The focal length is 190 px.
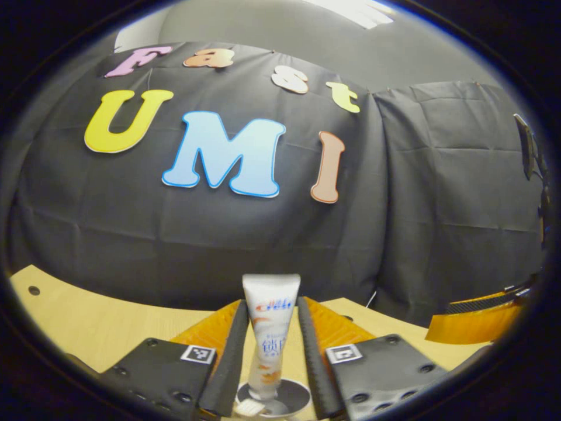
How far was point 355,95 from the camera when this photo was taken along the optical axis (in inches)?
38.43

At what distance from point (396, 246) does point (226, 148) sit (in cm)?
100.5

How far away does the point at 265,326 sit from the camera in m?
0.109

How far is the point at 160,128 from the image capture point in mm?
527

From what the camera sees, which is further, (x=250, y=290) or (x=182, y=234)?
(x=182, y=234)

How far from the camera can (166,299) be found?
49.2 centimetres

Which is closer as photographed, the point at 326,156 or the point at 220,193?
the point at 220,193

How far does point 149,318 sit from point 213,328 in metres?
0.409

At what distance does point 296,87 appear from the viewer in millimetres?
806

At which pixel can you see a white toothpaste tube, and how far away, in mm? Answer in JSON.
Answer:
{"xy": [269, 327], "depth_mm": 109}

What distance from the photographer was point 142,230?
486 millimetres

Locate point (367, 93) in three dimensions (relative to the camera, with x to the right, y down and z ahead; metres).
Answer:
(0.698, -1.049, 1.053)

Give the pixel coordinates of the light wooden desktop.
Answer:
(92,327)

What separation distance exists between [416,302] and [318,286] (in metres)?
0.617

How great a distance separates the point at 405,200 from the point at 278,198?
722mm

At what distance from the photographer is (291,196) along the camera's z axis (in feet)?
2.417

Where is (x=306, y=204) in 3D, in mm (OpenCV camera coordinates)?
(108, -26, 764)

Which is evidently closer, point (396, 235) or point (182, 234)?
point (182, 234)

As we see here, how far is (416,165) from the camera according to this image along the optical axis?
826 millimetres

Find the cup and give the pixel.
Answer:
[293, 398]
